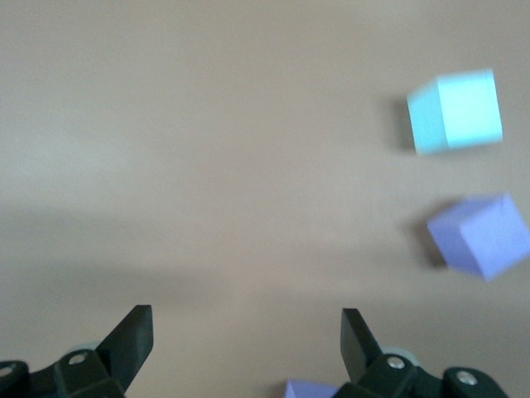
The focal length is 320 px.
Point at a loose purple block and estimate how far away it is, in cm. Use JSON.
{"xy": [482, 235], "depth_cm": 30.5}
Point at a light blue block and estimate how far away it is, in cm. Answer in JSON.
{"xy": [455, 110], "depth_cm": 30.4}
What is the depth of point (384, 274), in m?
0.358
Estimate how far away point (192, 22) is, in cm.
34.5
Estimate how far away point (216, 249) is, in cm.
34.4
